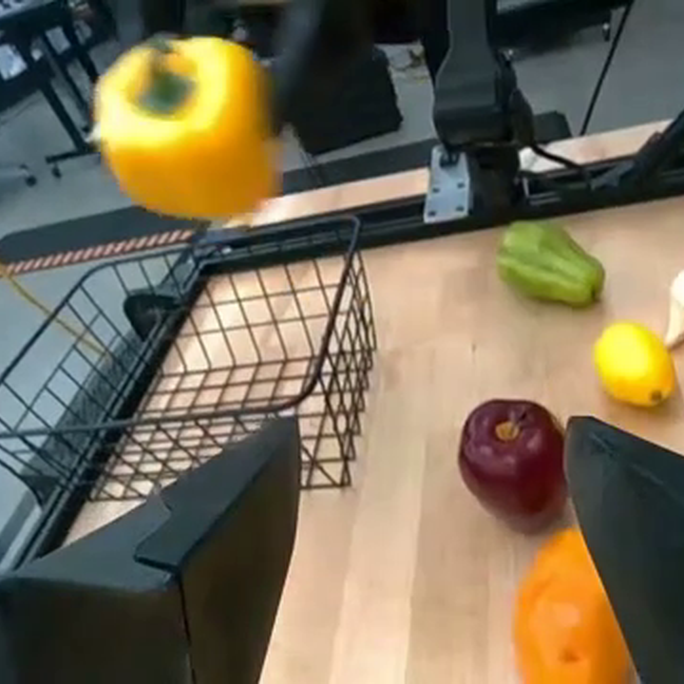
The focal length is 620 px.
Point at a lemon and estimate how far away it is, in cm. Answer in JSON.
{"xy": [633, 363], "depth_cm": 42.1}
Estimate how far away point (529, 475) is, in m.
0.349
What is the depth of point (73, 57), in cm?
465.6
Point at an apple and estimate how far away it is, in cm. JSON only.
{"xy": [512, 443], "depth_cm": 35.4}
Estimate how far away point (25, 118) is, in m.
5.227
